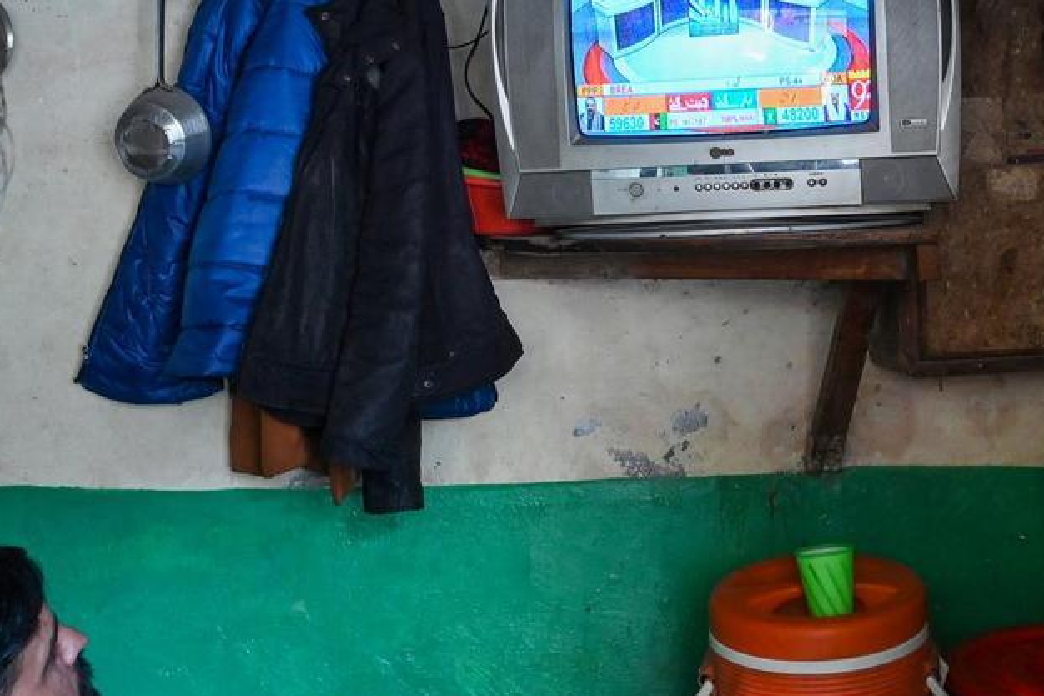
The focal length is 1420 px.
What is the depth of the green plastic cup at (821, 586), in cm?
260.4
